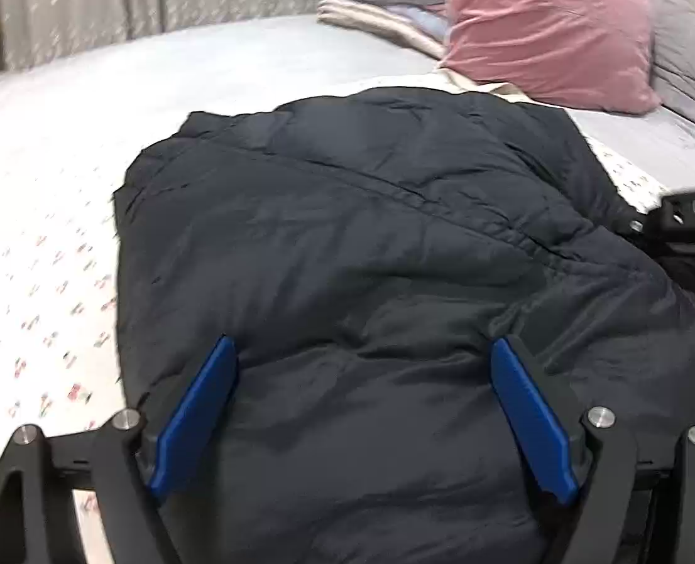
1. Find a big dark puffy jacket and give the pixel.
377,297
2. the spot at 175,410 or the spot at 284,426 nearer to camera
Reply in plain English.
The spot at 175,410 is closer.
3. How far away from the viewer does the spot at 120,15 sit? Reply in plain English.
It's about 1.438 m away.
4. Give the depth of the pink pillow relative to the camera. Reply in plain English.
About 0.485 m from the camera.
